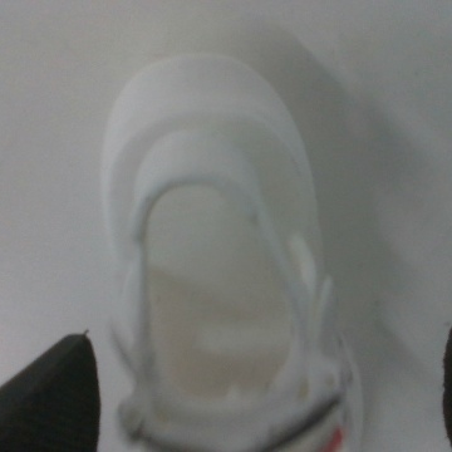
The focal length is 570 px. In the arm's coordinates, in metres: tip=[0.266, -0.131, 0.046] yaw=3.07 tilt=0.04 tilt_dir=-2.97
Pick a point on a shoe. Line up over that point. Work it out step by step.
Shoe: at (215, 239)
Going straight down, the gripper lands at: (266, 291)
Offset right in the image ~ -0.013 m
Offset up in the image ~ 0.015 m
Image right, in the arm's axes = (cos(yaw), sin(yaw)) = (cos(3.07), sin(3.07)) = (-0.997, 0.072)
Image up, in the arm's axes = (-sin(yaw), cos(yaw)) = (-0.072, -0.997)
Move = offset right * image right + offset up * image up = -0.013 * (-0.997, 0.072) + 0.015 * (-0.072, -0.997) = (0.012, -0.016) m
Target = tip + move = (0.266, -0.131) + (0.012, -0.016) = (0.278, -0.147) m
Distance to move = sqrt(0.012**2 + (-0.016)**2) = 0.02000 m
Lined up to begin with (within 0.02 m)? 0.02000 >= 0.02, so no
